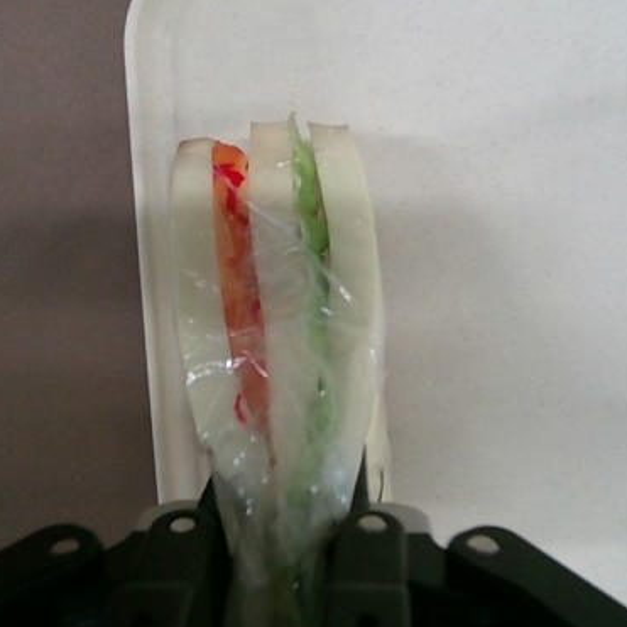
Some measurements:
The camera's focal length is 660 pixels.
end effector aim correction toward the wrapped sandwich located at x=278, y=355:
Left 2 mm and up 37 mm
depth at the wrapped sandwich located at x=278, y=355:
136 mm
